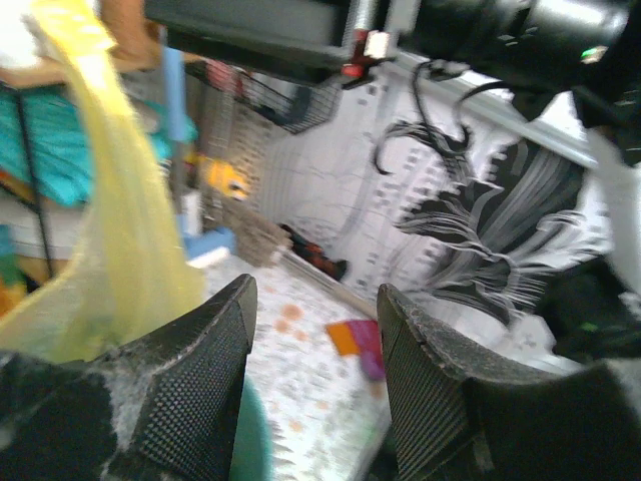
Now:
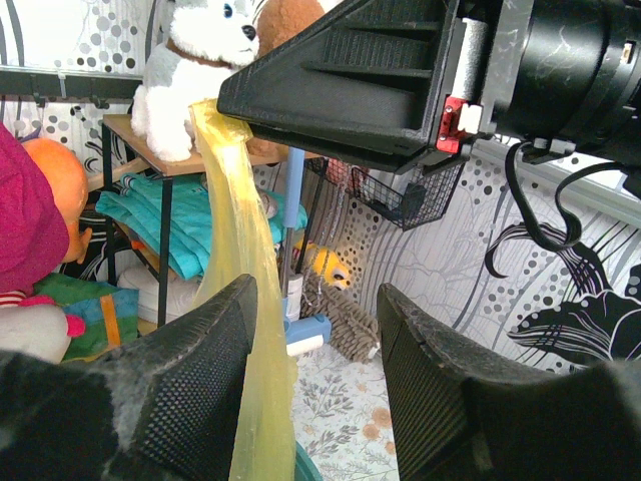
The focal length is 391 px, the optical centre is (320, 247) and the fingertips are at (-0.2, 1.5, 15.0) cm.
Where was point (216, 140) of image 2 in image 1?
[73, 48]
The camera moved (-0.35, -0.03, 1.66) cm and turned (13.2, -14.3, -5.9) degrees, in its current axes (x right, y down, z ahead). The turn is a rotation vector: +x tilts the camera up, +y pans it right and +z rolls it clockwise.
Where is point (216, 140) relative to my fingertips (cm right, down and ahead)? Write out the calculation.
Same point in image 1: (73, 48)
Lens distortion: small, but the point shifts too little to triangulate reliably
Estimated depth ≈ 16.1 cm
Right of the camera = (x - centre x) × depth / focal length = (216 - 320) × 16.1 / 391 = -4.3 cm
Down from the camera = (y - centre y) × depth / focal length = (140 - 247) × 16.1 / 391 = -4.4 cm
From the fingertips = (right, down, depth) - fingertips = (-4.3, -4.4, 16.1) - (-0.2, 1.5, 15.0) = (-4.1, -5.9, 1.1) cm
Between the fingers? no
